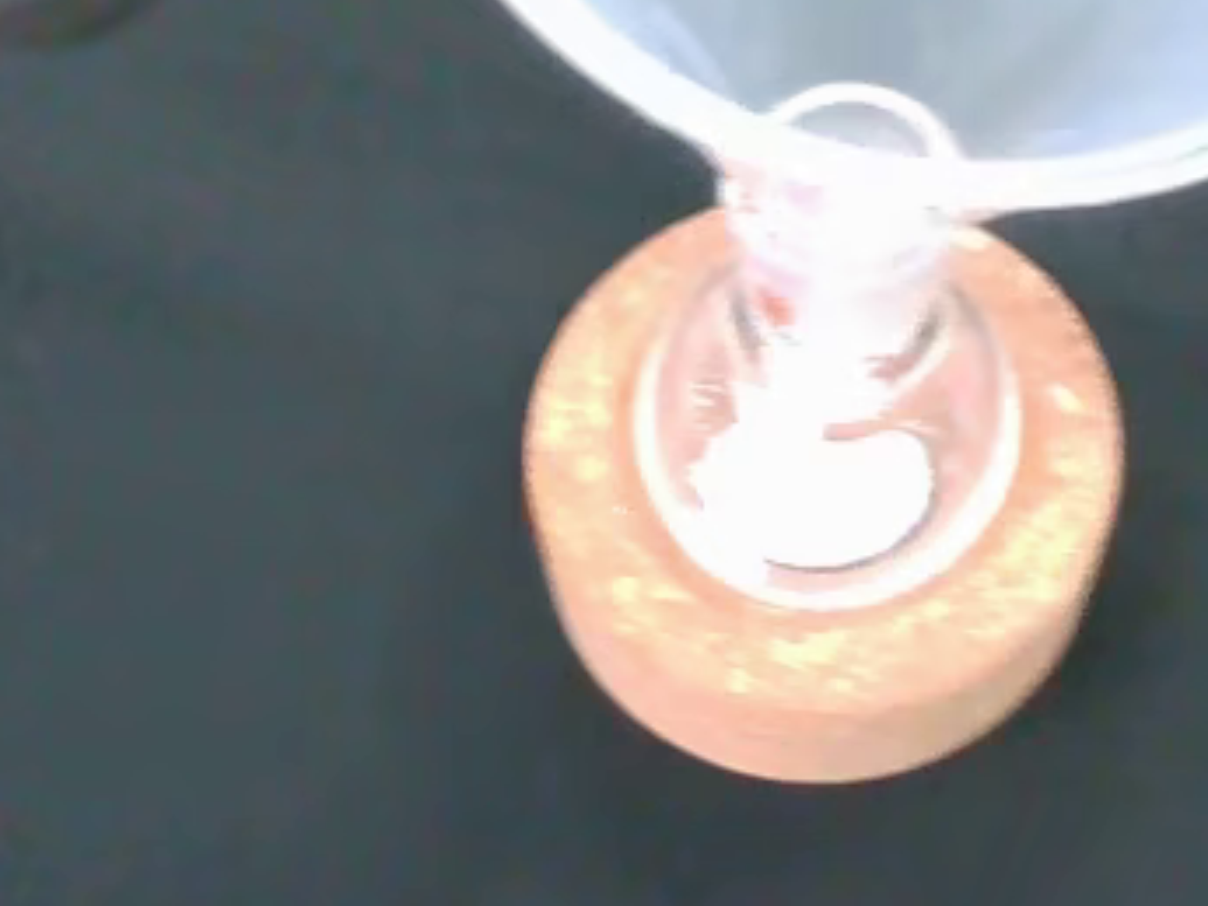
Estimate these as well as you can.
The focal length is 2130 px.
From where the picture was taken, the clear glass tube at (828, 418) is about 266 mm away.
